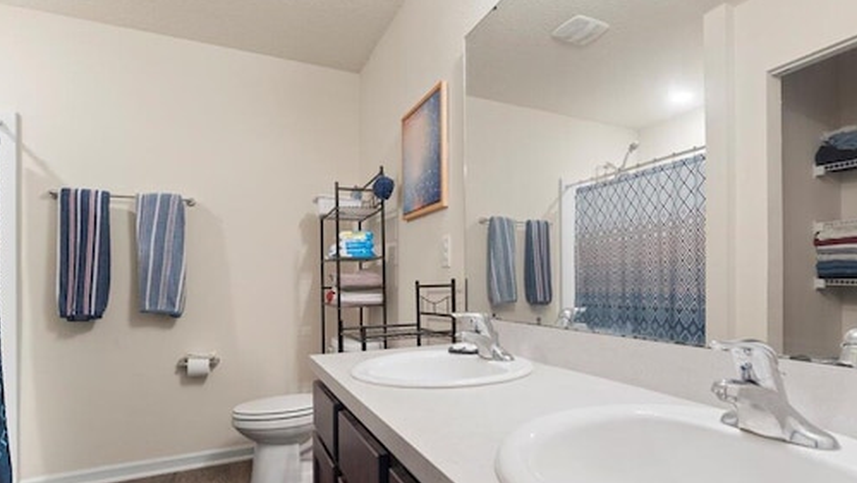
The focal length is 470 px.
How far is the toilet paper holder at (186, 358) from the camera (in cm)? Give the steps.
Opposite edges: (177, 361), (220, 362)
Actual span ~ 23.3 cm
Span in pixels = sqrt((220 - 177)**2 + (362 - 361)**2) = 43 px
Depth = focal length * actual span / span in pixels = 470 * 23.3 / 43 = 254.7 cm
